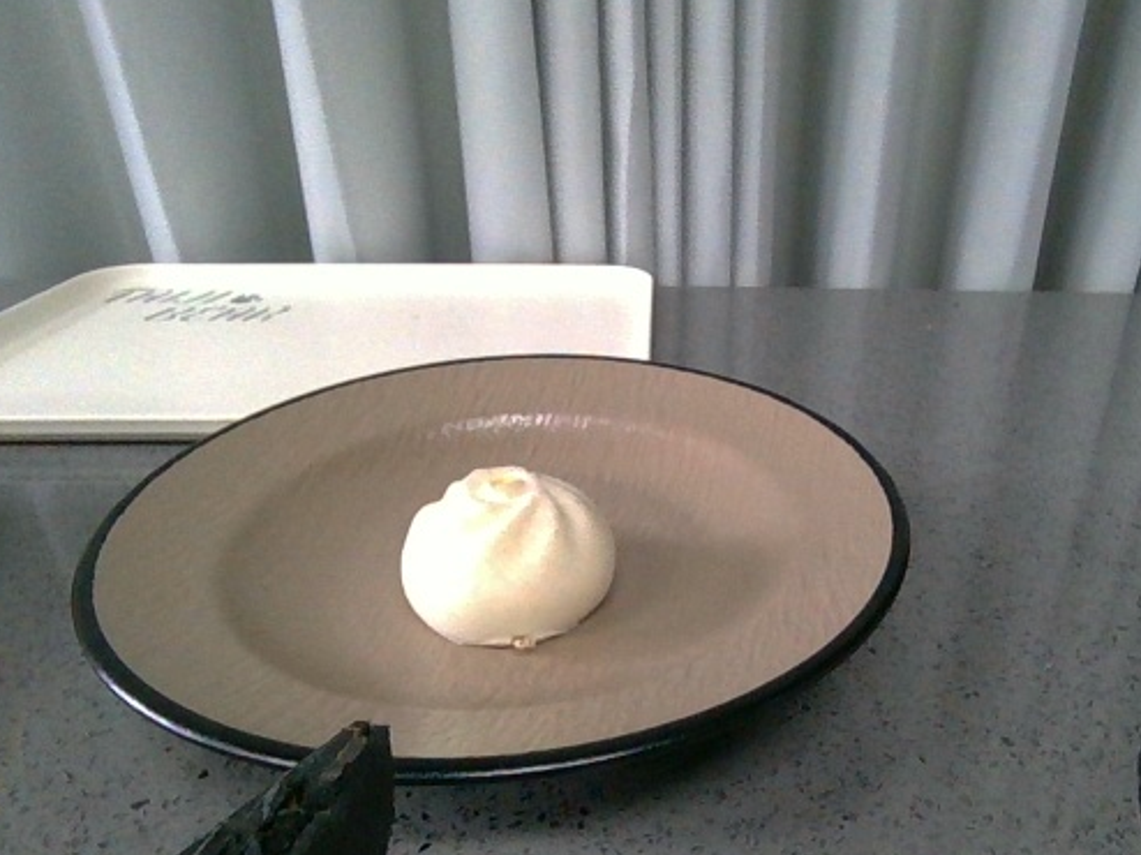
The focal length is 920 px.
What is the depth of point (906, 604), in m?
0.31
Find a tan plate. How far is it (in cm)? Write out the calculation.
Location: (241, 608)
Edges: (74, 610), (906, 526)
Size in the image = √((906 - 74)² + (610 - 526)²) = 836 px
Real size ≈ 21.0 cm
Depth = focal length · real size / size in the image = 920 · 21.0 / 836 = 23.1 cm
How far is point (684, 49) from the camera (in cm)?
58.0
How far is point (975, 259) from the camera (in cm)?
65.7
